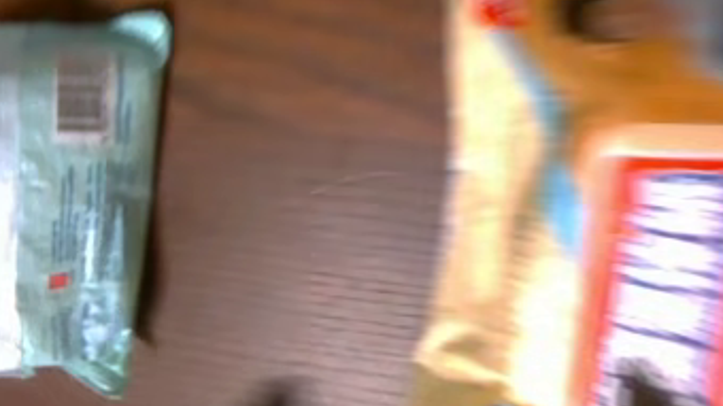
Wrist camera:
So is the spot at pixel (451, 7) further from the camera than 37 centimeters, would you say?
no
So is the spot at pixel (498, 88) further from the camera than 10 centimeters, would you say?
yes
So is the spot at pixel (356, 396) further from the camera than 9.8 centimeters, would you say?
yes
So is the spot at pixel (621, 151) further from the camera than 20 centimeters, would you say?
no
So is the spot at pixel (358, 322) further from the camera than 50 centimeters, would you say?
no
